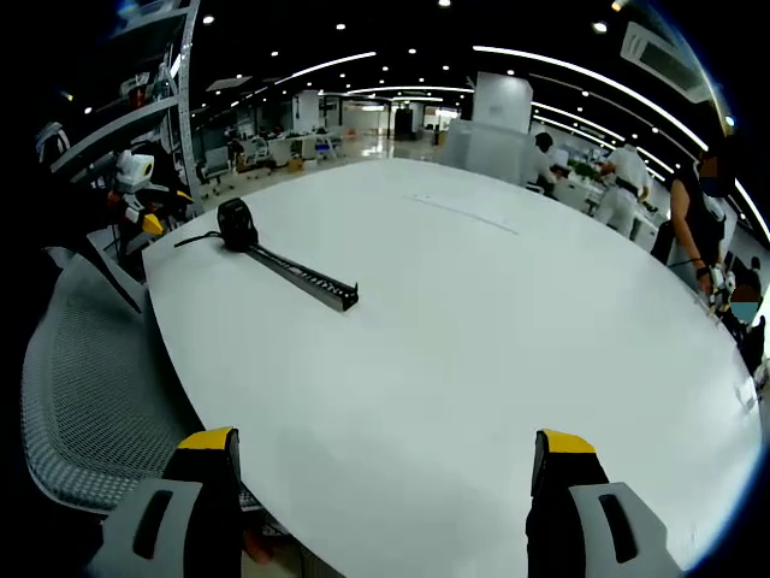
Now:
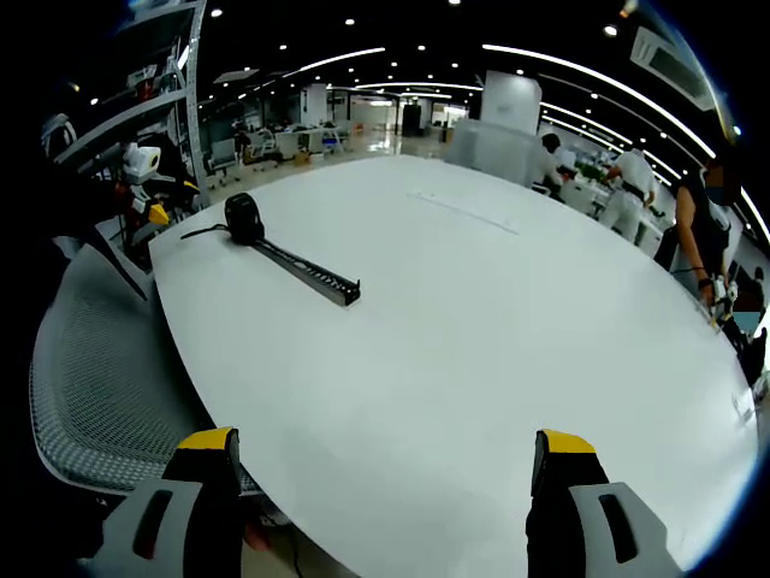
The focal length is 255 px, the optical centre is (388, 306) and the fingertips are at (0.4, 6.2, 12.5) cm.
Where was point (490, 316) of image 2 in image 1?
[492, 316]
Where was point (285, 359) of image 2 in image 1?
[282, 366]
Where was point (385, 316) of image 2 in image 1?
[383, 319]
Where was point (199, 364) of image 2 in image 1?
[193, 374]
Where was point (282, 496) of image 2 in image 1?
[279, 501]
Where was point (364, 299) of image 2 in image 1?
[362, 302]
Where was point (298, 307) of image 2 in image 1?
[295, 313]
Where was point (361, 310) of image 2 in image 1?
[359, 314]
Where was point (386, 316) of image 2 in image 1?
[384, 319]
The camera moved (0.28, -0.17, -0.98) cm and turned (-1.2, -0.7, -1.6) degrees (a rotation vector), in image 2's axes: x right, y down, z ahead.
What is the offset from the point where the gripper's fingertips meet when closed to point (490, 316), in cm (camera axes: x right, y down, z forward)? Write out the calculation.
In image 1: (492, 316)
Lens distortion: small
With the camera's turn undone = (492, 316) rotated by (1.2, 0.7, 1.6) degrees = (495, 314)
Parallax in x = 495 − 490 = 5 px, too small to triangulate
Estimated depth ≈ 28.2 cm
Right of the camera ≈ 11.9 cm
Down from the camera ≈ 1.1 cm
From the fingertips = (right, down, depth) − fingertips = (11.9, 1.1, 28.2) − (0.4, 6.2, 12.5) = (11.5, -5.1, 15.7) cm
Between the fingers? no
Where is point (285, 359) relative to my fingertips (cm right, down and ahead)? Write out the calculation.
In image 1: (282, 366)
Lens distortion: small
With the camera's turn undone = (282, 366) rotated by (1.2, 0.7, 1.6) degrees = (285, 357)
Parallax in y = 357 − 359 = -2 px, too small to triangulate
Estimated depth ≈ 22.7 cm
Right of the camera ≈ -9.8 cm
Down from the camera ≈ 5.1 cm
From the fingertips = (right, down, depth) − fingertips = (-9.8, 5.1, 22.7) − (0.4, 6.2, 12.5) = (-10.2, -1.1, 10.2) cm
Between the fingers? no
